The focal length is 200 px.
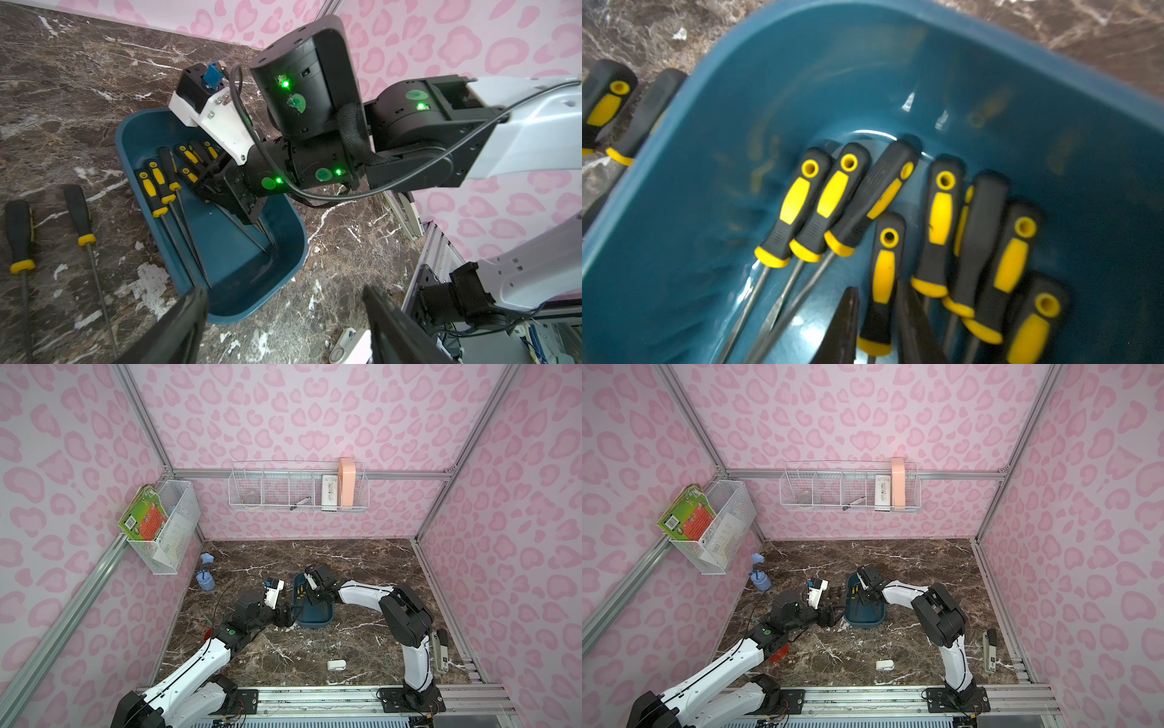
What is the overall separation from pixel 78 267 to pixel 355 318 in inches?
14.57

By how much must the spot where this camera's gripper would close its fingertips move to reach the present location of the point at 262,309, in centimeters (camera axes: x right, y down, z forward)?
(-2.8, 10.6, 17.0)

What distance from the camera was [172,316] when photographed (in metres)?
0.072

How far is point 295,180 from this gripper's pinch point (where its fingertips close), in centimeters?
11.5

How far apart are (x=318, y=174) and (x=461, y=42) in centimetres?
63.9

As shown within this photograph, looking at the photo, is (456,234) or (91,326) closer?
(91,326)

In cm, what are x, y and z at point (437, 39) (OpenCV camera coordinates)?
(41.9, -36.2, 55.4)

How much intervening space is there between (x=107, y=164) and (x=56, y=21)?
260 mm

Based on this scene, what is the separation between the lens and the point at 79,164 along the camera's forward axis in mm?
239

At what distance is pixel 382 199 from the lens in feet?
1.839

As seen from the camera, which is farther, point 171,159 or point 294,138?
point 171,159

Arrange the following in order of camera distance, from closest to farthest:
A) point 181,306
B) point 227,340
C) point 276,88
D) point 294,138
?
1. point 181,306
2. point 276,88
3. point 294,138
4. point 227,340

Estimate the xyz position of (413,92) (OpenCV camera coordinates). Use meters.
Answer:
(0.101, -0.065, 0.160)

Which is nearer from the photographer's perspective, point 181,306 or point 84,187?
point 181,306

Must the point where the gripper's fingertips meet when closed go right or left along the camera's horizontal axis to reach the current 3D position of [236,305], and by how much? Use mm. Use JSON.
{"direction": "left", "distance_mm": 54}

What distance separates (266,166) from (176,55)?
37.2 centimetres

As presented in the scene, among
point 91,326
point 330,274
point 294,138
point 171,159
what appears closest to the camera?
point 294,138

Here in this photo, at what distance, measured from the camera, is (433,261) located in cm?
54.2

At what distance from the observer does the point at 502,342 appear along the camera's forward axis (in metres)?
0.507

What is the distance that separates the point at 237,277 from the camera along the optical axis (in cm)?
26.5

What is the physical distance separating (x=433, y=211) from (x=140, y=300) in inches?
30.88

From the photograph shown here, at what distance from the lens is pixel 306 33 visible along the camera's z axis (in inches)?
5.16

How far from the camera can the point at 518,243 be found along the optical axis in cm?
55.4

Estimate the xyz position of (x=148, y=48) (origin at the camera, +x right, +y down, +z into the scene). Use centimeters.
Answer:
(-25.7, -23.7, 38.8)

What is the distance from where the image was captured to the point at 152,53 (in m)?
0.385

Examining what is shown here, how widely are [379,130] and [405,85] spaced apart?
4.2cm

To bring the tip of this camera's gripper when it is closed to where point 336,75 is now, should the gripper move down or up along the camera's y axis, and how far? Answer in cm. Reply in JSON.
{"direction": "up", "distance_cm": 11.5}
